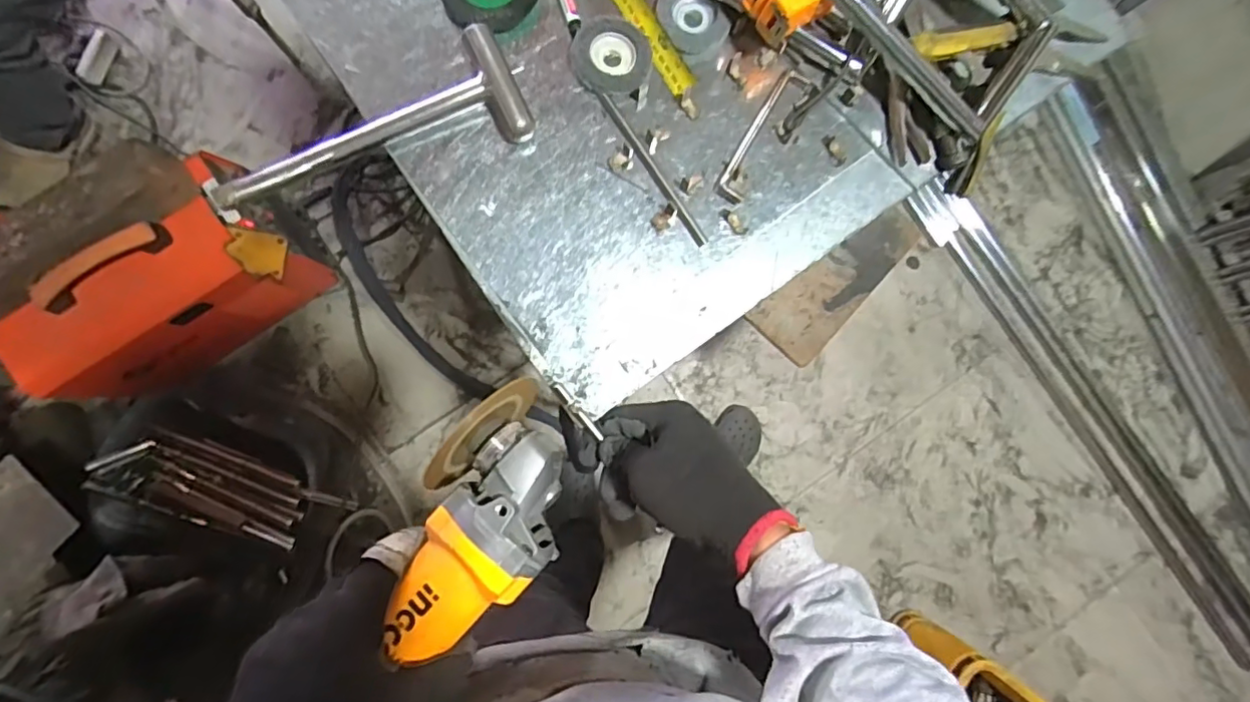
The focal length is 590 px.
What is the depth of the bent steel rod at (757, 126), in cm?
48.8
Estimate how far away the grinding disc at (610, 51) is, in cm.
48.2
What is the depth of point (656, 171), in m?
0.48
